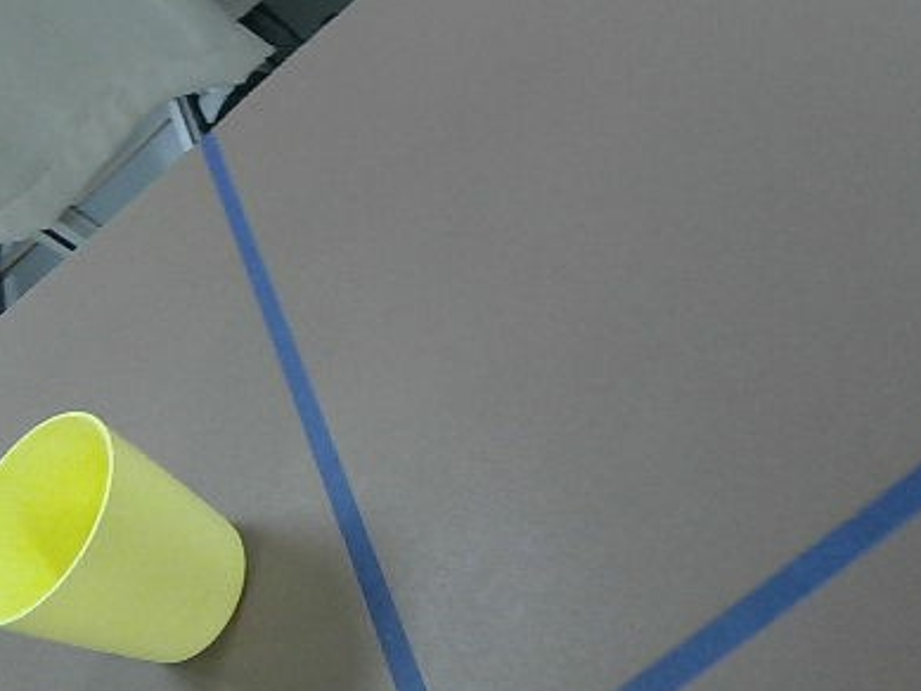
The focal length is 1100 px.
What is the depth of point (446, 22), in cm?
54.3
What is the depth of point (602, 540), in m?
0.37
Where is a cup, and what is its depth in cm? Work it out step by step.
Pixel: (91, 550)
Edge pixels: (83, 644), (127, 443)
Apparent size = √((127 − 83)² + (644 − 443)²) = 206 px
True size ≈ 7.4 cm
Depth = focal length × true size ÷ apparent size = 1100 × 7.4 ÷ 206 = 39.5 cm
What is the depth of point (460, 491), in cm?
41.0
